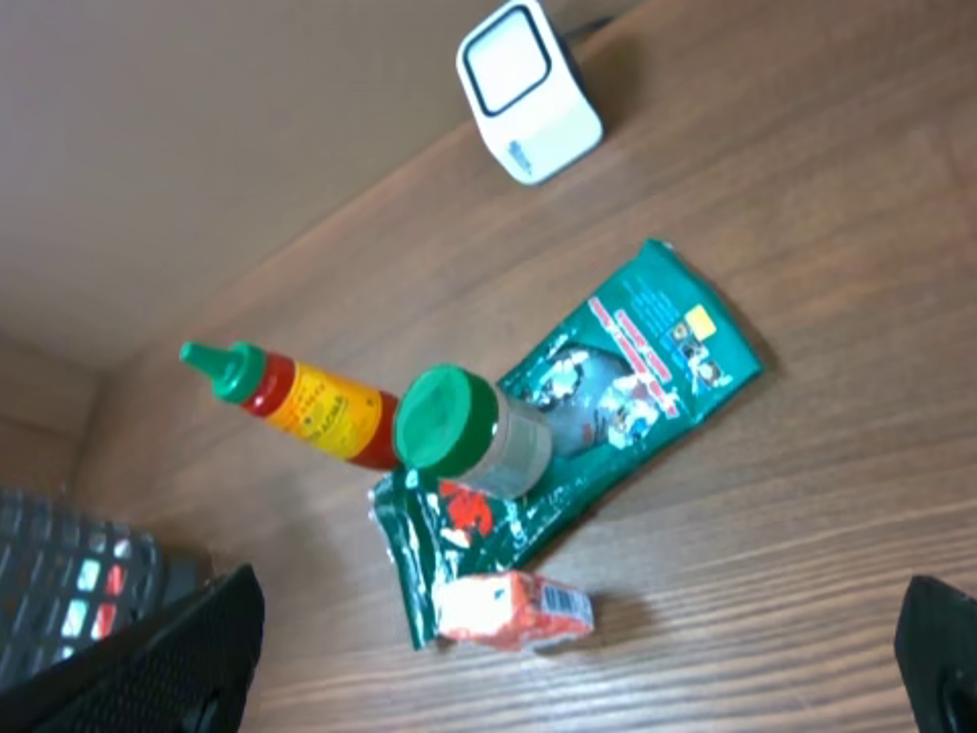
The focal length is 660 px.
Prompt: Find how much the small red-silver packet is above or below the end effector axis, per the wrist camera. Answer in mm.
Response: 178 mm down

Prompt: Report the depth value at the small red-silver packet. Answer in mm.
Response: around 330 mm

Prompt: How should I move, left or right, to get my gripper in line with the yellow label near (330, 410)?
Response: left

Prompt: What is the fingertip distance to the green pouch in mm?
Response: around 320 mm

Prompt: What lateral offset do the fingertips have to make up to be aligned with the small red-silver packet in mm?
Response: 35 mm to the left

